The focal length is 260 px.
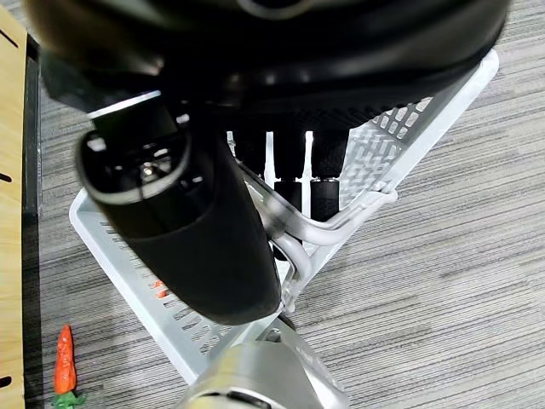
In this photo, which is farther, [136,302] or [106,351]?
[106,351]

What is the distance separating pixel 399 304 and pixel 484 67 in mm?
491

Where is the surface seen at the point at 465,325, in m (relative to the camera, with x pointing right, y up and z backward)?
(0.413, -0.244, -0.545)

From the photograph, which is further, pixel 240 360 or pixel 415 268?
pixel 415 268

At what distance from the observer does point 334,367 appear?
54.7 centimetres

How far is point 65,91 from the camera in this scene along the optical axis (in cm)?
5.0

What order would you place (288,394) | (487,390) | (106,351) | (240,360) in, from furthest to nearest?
(106,351), (487,390), (240,360), (288,394)

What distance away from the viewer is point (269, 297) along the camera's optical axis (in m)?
0.08

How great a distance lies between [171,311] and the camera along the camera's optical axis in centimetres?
27.4

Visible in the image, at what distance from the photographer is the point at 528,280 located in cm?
55.8

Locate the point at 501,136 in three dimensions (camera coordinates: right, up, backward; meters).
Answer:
(0.590, 0.191, -0.655)

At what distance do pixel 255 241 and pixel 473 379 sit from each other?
0.70 m

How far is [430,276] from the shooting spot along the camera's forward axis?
0.58 meters

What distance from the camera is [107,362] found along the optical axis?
0.58 metres

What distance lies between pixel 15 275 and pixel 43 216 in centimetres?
18.8

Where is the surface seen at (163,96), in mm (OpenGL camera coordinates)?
(-22, 23, -52)

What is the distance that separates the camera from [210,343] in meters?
0.27

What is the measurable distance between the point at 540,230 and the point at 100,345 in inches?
41.35

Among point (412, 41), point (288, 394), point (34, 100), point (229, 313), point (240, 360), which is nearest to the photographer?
point (412, 41)

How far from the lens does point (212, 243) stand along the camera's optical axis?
0.06m

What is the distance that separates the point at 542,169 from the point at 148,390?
105.8 centimetres

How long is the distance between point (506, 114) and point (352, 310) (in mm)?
651

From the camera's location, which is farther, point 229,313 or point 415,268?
point 415,268
